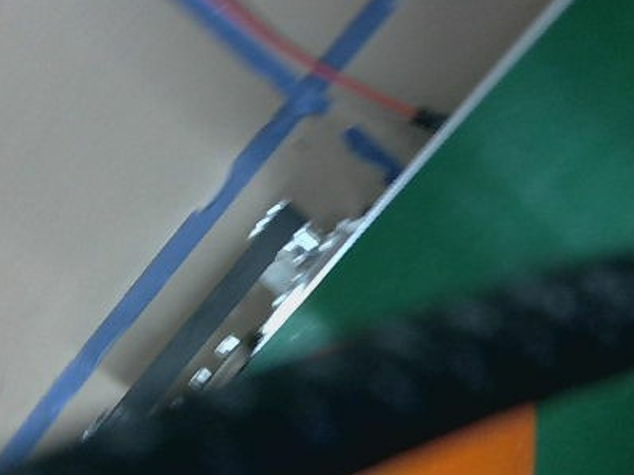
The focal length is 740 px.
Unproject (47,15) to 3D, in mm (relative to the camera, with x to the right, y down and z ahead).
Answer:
(-108, -89, 309)

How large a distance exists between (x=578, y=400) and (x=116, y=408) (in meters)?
0.196

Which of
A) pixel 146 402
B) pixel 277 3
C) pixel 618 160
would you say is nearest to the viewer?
pixel 618 160

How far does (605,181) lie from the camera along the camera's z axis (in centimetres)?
23.2

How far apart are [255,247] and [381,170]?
62mm

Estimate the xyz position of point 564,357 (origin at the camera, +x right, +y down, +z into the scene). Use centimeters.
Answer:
(5.0, 2.4, 14.8)

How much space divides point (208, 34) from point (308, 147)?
0.196 feet

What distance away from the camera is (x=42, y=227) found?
12.62 inches

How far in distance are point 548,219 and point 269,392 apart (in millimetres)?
140

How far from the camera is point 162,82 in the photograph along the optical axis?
310 millimetres

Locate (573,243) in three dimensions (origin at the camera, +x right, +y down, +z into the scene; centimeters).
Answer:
(8.2, 0.2, 23.5)

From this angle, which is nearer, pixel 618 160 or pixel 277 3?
pixel 618 160

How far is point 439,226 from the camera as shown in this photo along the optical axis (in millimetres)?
238

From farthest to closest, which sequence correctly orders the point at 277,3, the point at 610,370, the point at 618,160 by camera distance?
the point at 277,3, the point at 618,160, the point at 610,370

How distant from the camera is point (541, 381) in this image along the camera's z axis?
0.464 feet

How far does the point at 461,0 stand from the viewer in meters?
0.298

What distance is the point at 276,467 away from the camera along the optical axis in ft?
0.390

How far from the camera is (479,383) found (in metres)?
0.132

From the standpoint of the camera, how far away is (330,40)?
11.93 inches

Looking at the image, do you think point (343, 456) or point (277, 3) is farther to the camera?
point (277, 3)

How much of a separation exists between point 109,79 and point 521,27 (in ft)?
0.548

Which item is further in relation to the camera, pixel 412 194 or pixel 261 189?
pixel 261 189

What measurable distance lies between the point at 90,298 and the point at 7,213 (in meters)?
0.049
